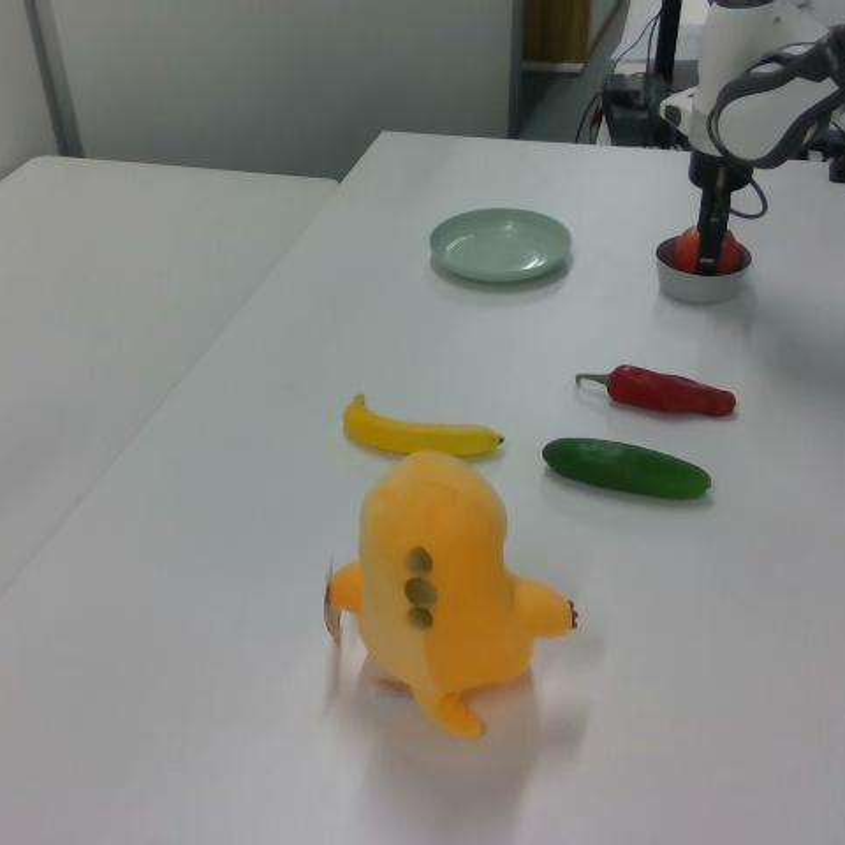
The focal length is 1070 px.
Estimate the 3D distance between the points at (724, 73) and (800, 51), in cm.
8.5
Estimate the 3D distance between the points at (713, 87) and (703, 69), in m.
0.023
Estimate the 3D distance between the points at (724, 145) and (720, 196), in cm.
17.3
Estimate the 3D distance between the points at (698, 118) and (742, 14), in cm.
13.4
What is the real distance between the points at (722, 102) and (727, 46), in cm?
8.7
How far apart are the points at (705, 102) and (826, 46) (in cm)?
21.5
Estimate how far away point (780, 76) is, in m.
1.059
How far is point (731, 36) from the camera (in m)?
1.150
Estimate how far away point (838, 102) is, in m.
1.031
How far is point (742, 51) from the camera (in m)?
1.155
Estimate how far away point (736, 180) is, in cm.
127.8
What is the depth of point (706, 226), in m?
1.294
